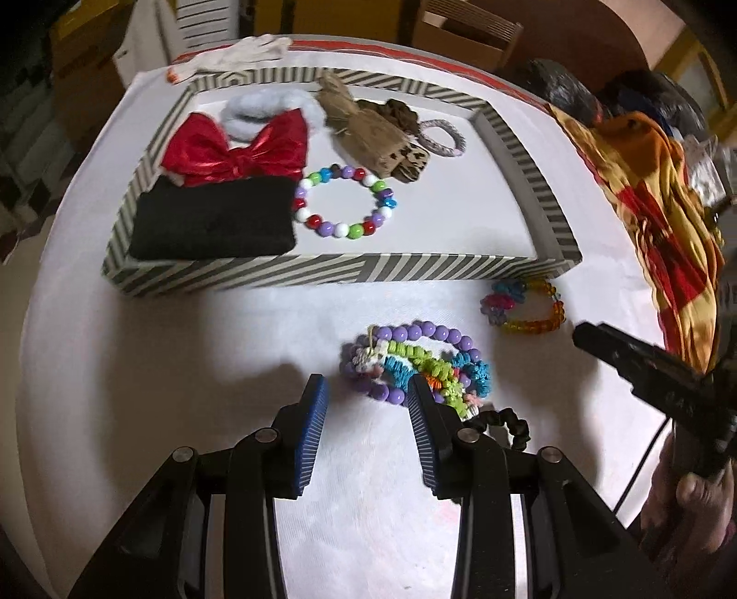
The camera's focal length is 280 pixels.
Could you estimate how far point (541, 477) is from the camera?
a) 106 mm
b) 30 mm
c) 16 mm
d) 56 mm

d) 56 mm

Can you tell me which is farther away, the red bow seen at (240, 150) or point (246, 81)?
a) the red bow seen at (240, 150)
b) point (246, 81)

b) point (246, 81)

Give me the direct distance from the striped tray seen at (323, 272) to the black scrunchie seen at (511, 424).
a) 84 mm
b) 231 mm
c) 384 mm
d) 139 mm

d) 139 mm

